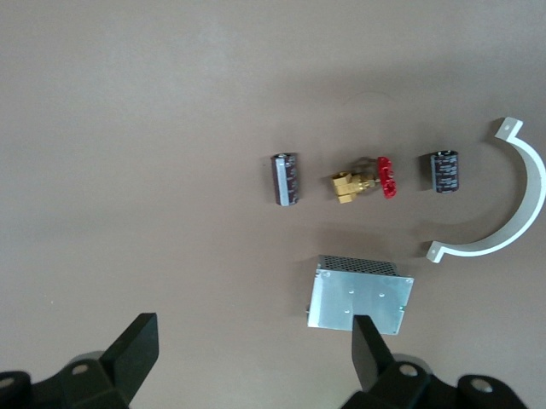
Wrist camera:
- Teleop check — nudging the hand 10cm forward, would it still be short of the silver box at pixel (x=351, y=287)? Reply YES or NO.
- YES.
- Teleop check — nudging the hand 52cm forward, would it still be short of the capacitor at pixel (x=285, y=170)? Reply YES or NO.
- NO.
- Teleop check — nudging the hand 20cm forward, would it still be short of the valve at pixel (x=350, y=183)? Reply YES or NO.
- YES.
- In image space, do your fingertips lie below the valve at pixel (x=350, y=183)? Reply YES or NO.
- YES.
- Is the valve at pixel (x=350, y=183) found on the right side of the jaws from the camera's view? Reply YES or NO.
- YES.
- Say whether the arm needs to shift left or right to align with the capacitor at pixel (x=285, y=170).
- Right.
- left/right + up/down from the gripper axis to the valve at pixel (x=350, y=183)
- Right 10.2cm; up 7.1cm.
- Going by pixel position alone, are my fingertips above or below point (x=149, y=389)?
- Above.
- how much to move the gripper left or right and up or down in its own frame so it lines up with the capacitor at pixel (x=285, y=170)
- Right 2.2cm; up 8.6cm.
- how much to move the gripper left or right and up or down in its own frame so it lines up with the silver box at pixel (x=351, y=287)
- Right 11.3cm; down 7.0cm.
